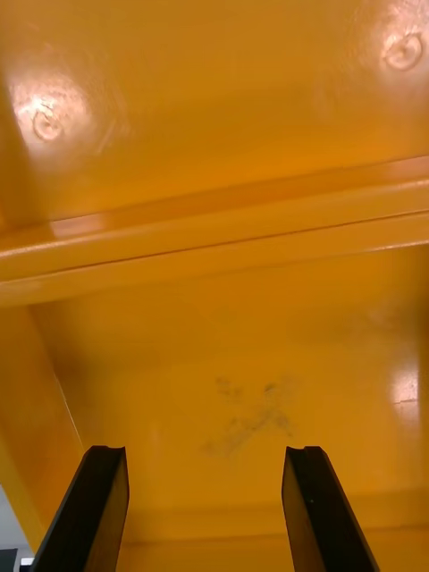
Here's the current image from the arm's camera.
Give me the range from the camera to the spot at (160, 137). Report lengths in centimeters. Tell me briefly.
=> Around 21.1 cm.
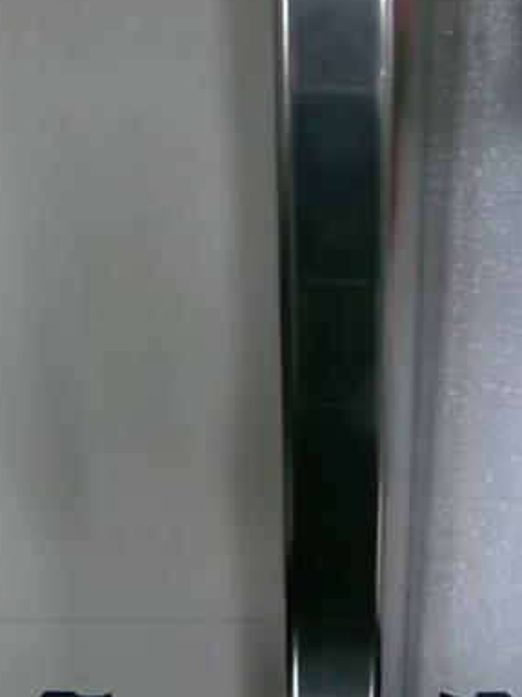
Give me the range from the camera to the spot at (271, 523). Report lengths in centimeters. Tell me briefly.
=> Around 11.9 cm.
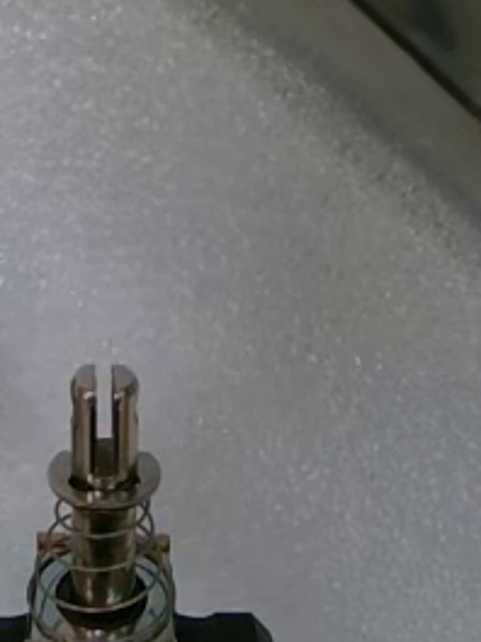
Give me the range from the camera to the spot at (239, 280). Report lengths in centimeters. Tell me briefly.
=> Around 11.1 cm.
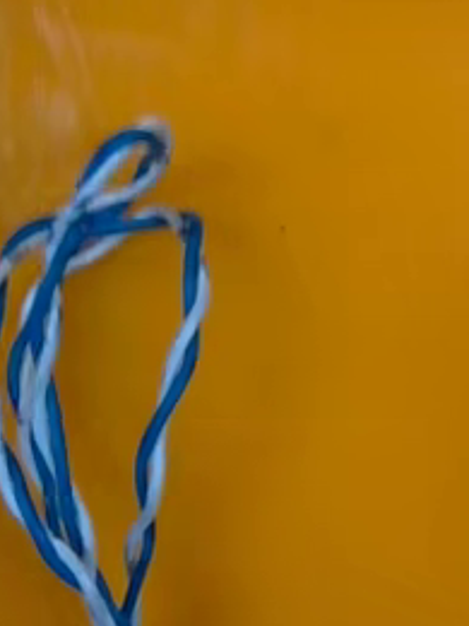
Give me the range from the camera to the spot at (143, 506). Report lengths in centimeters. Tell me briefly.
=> Around 9.9 cm.
